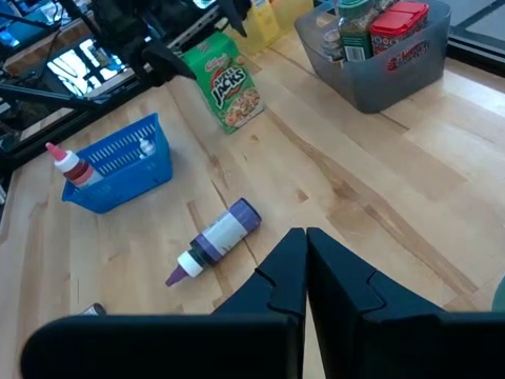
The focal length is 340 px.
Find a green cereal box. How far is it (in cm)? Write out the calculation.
Position in the image: (224, 85)
Opposite edges: (204, 41), (247, 122)
Size in pixels = √((247 - 204)² + (122 - 41)²) = 92 px
True size ≈ 12.9 cm
Distance from the camera = focal length · true size / size in pixels = 340 · 12.9 / 92 = 47.7 cm
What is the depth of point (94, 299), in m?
0.401
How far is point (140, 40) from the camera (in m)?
0.436
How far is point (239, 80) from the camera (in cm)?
48.3
